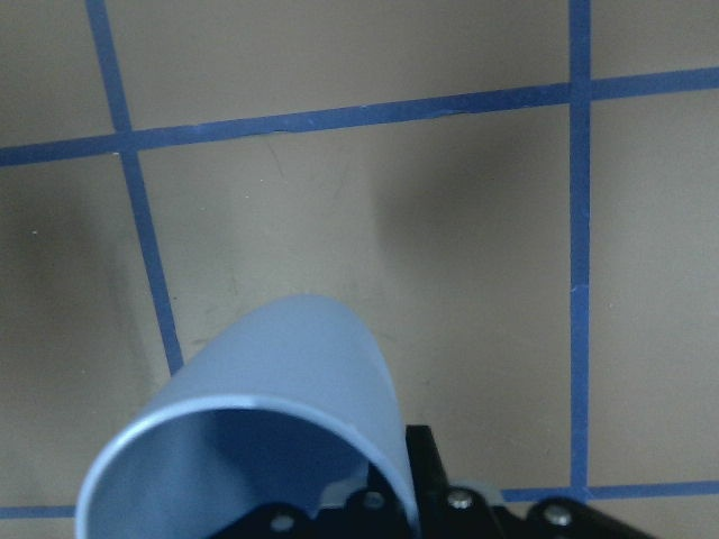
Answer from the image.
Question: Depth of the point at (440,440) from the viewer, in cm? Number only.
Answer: 32.0

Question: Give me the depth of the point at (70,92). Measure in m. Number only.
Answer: 0.274

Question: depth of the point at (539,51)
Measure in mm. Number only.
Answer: 252

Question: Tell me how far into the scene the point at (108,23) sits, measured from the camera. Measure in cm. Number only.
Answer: 26.3

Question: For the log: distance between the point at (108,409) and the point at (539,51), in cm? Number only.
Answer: 32.4

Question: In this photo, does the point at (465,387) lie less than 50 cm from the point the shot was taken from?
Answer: yes

